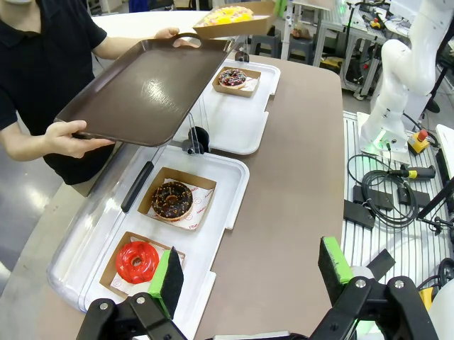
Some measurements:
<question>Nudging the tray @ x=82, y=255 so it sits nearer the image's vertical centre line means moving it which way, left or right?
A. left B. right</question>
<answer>B.</answer>
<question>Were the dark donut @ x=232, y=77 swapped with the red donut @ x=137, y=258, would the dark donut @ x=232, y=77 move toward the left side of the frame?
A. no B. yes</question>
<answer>B.</answer>
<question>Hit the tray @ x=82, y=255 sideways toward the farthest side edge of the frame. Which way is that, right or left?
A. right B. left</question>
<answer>A.</answer>
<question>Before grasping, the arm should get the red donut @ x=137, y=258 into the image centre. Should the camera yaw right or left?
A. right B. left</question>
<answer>B.</answer>
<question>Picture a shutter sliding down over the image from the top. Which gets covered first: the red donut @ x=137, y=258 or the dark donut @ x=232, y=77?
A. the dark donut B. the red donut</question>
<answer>A.</answer>
